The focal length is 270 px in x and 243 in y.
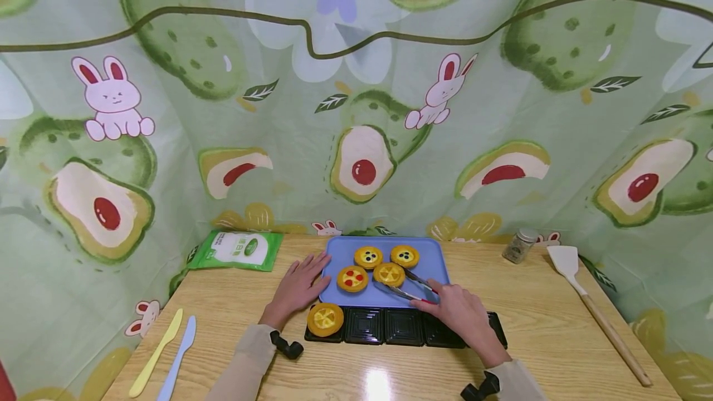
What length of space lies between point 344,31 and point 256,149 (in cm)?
29.2

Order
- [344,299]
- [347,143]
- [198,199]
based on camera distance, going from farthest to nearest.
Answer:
[198,199] > [344,299] > [347,143]

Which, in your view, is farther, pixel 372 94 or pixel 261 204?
pixel 261 204

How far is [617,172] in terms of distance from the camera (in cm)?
56.3

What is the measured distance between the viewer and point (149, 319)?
579mm

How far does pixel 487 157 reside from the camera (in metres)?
0.541

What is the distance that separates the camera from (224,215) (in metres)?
0.755

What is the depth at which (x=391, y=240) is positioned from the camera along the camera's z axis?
2.416 ft

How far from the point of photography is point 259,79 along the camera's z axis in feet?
1.450

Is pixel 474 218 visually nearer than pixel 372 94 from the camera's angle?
No

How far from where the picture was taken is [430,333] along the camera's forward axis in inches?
21.80

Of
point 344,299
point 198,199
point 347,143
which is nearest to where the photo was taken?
point 347,143

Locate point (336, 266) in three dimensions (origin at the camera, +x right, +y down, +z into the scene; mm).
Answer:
(-46, 182, 683)

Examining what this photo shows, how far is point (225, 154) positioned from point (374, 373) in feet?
1.794

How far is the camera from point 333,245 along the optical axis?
74.3cm

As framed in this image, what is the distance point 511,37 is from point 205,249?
816mm

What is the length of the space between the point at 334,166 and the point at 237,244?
0.380 meters

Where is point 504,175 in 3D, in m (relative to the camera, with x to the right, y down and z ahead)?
(0.314, -0.058, 0.577)

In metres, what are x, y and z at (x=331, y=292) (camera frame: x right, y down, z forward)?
(-0.055, 0.234, 0.624)

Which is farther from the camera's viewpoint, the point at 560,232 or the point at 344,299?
the point at 560,232

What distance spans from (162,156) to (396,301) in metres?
0.588

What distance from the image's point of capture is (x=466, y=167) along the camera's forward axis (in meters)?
0.554

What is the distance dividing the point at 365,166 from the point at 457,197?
236 mm
